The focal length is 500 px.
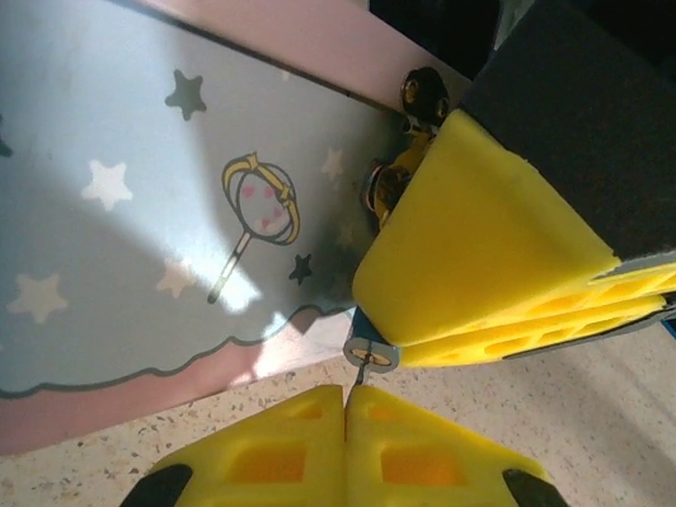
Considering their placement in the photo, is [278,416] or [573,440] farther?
[573,440]

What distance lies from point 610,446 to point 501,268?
0.338m

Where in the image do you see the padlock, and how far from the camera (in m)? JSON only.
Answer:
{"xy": [369, 351], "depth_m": 0.096}

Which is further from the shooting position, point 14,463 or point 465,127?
point 14,463

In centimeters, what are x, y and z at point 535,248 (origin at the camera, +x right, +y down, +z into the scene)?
(3.0, -0.1, 7.5)

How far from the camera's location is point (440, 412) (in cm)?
26.1

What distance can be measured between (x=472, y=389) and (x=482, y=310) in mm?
227

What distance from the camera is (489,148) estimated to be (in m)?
0.081

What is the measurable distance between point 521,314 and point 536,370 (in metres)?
0.298

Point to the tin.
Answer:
(87, 183)

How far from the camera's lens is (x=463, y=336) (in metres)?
0.090

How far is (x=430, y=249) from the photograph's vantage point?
0.087m

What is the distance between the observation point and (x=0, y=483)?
0.443 ft

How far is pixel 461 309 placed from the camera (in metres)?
0.083

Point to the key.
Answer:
[353, 384]

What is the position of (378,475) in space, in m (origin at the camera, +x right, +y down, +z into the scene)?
(0.005, 0.028, 0.064)

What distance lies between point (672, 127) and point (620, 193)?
0.043 feet

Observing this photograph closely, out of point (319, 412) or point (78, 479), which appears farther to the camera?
point (78, 479)

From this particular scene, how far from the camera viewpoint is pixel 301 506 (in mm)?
59

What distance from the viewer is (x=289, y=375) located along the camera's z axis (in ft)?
0.709
